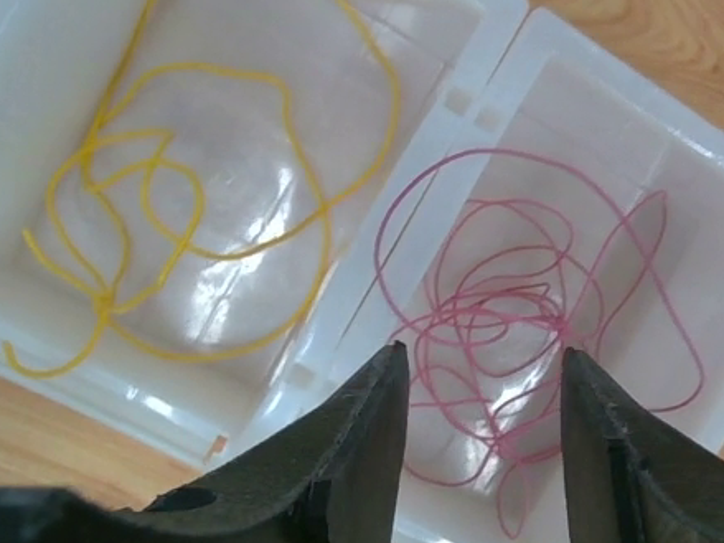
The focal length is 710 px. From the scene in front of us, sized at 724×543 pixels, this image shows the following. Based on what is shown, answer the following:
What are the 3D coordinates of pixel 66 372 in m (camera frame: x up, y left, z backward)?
(-0.031, 0.090, -0.239)

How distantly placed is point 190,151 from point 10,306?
78 millimetres

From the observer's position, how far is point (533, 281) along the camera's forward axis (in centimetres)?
27.9

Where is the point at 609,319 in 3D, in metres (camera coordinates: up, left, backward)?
(-0.020, -0.101, -0.280)

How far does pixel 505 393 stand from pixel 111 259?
15.7 cm

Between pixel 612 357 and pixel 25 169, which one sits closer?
pixel 25 169

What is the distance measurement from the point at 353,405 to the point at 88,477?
0.708 ft

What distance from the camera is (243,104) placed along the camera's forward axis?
10.77 inches

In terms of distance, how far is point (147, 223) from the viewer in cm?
27.8

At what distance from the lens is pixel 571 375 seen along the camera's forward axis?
12.2cm

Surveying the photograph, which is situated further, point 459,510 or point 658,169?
point 459,510

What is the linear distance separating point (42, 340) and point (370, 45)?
0.491 ft

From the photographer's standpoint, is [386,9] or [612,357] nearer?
[386,9]

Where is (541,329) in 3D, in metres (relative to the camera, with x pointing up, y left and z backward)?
(-0.023, -0.072, -0.280)

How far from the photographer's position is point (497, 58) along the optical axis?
0.197m

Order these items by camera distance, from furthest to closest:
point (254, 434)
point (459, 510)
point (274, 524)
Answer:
1. point (459, 510)
2. point (254, 434)
3. point (274, 524)

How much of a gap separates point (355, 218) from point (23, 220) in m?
0.113

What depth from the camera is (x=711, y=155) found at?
197 mm

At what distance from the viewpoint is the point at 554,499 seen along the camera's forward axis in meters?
0.275

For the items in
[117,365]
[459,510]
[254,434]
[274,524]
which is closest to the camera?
[274,524]

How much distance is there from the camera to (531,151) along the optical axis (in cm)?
27.3

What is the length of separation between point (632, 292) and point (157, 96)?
19.6 centimetres

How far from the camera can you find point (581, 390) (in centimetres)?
11.3
